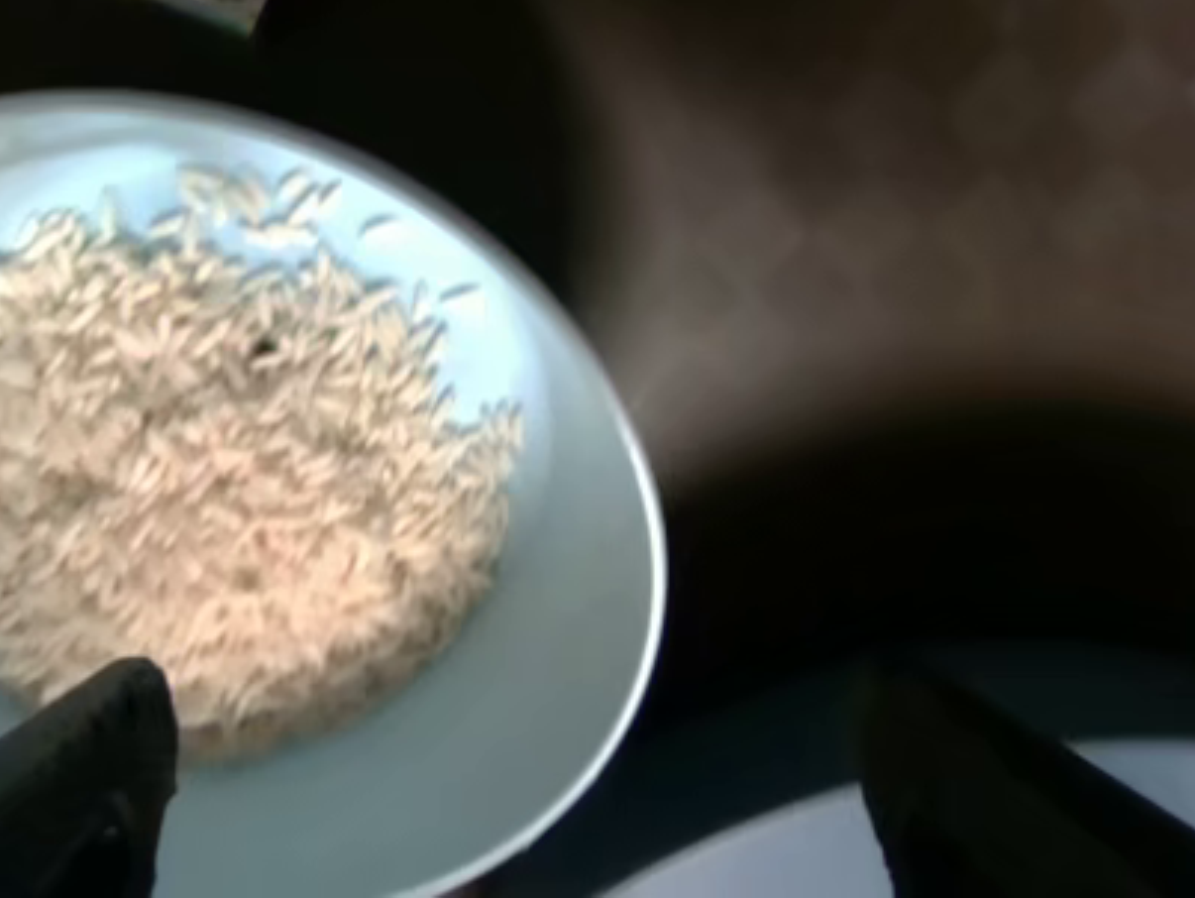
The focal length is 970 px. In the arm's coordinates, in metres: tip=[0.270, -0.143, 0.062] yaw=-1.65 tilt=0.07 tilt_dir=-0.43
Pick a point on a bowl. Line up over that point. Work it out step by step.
Bowl: pixel (379, 810)
Where the gripper would land: (501, 425)
Offset right in the picture ≈ -0.019 m
Offset up in the picture ≈ -0.053 m
Picture right, in the arm's axes = (cos(yaw), sin(yaw)) = (cos(-1.65), sin(-1.65)) = (-0.079, -0.997)
Picture up, in the arm's axes = (-sin(yaw), cos(yaw)) = (0.997, -0.079)
Move = offset right × picture right + offset up × picture up = -0.019 × (-0.079, -0.997) + (-0.053) × (0.997, -0.079) = (-0.051, 0.023) m
New position = tip + move = (0.270, -0.143) + (-0.051, 0.023) = (0.219, -0.120) m
Distance to move = √((-0.051)² + 0.023²) = 0.056 m
Lined up before moving (within 0.02 m)? 0.056 ≥ 0.02, so no
